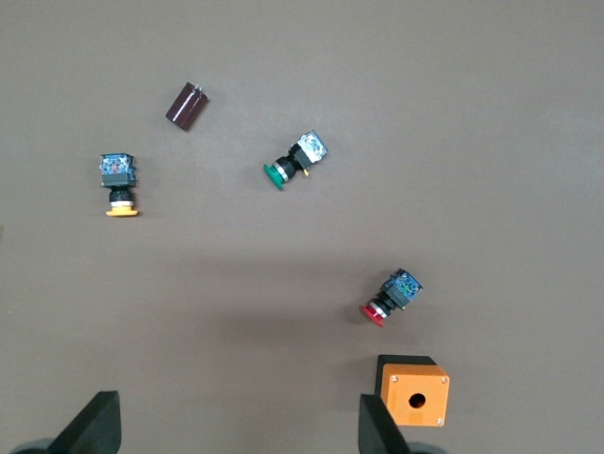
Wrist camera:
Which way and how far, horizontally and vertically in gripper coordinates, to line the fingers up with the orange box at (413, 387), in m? right 0.200; down 0.153
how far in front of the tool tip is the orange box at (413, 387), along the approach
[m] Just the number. 0.345
